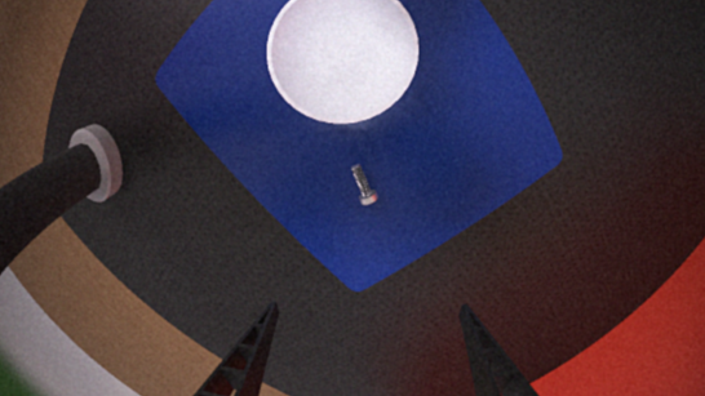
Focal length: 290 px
Of the bowl at [342, 50] and the bolt at [367, 191], nearest the camera position is the bowl.
Of pixel [582, 382] and pixel [630, 204], nearest the camera position is pixel [630, 204].
Measured from the camera, pixel [367, 129] is 8.7 inches away.
The distance between the lens and pixel [109, 81] is 8.3 inches.
In camera coordinates, pixel [189, 21] has a depth of 7.5 inches.
